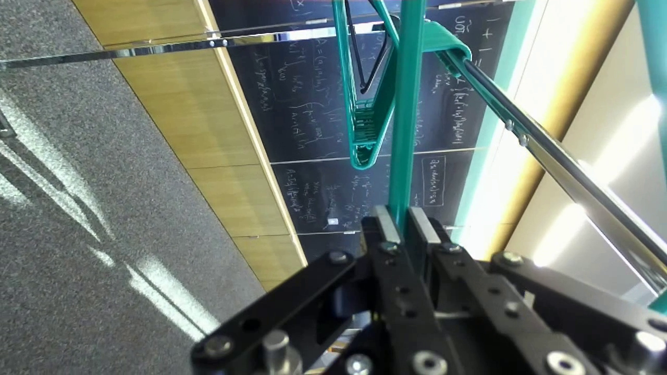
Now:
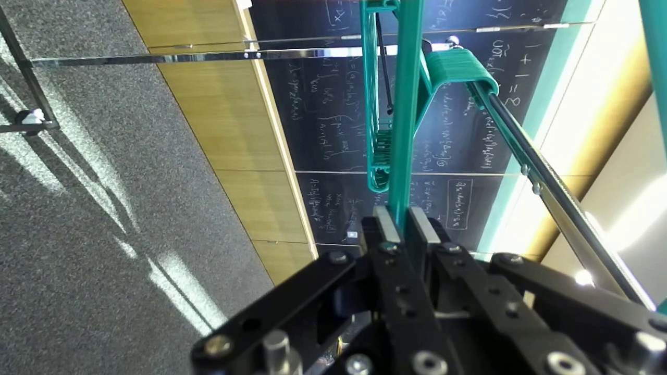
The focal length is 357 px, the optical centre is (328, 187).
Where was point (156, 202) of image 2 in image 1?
[128, 206]
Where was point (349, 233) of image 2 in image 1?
[330, 220]
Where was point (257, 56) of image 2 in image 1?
[221, 43]
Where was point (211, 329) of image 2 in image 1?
[201, 330]
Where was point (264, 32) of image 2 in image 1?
[226, 22]
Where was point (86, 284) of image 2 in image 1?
[63, 298]
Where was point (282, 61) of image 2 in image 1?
[247, 50]
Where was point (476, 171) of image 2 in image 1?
[448, 147]
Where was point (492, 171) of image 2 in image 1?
[463, 146]
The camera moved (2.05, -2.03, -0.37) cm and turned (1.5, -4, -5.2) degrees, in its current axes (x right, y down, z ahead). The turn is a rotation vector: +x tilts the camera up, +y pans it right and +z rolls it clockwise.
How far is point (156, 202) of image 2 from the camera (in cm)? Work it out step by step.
Match in image 1: (128, 206)
Lens distortion: small
With the camera's turn undone = (128, 206) rotated by (-1.5, 4, 5.2) degrees = (158, 198)
Parallax in y = 198 - 202 = -4 px, too small to triangulate
Depth ≈ 218.9 cm
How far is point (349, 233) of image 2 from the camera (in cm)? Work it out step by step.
Match in image 1: (330, 220)
Lens distortion: small
With the camera's turn undone = (330, 220) rotated by (-1.5, 4, 5.2) degrees = (352, 231)
Parallax in x = 352 - 349 = 3 px, too small to triangulate
Depth ≈ 331.0 cm
